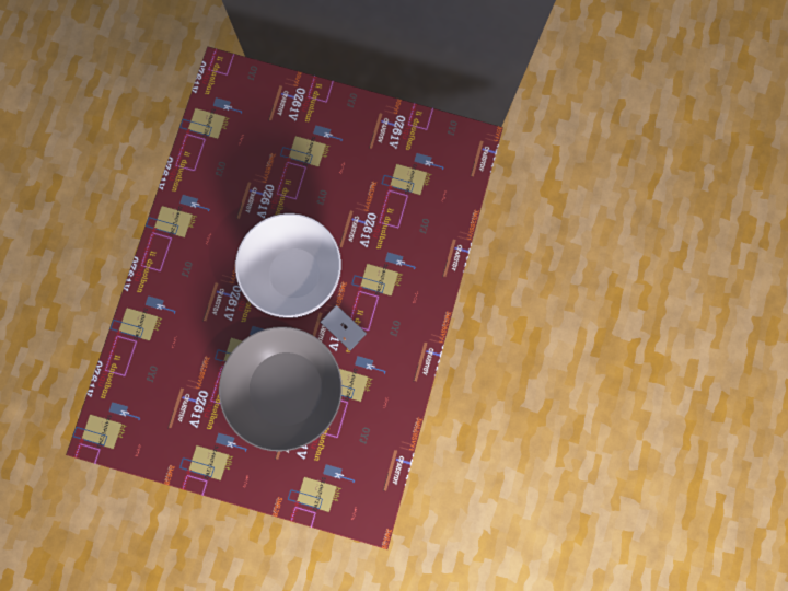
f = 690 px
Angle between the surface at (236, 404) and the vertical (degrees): 38
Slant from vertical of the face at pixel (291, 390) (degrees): 90
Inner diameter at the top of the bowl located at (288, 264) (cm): 15.9
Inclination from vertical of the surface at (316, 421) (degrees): 41
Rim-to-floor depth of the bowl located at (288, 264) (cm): 7.2
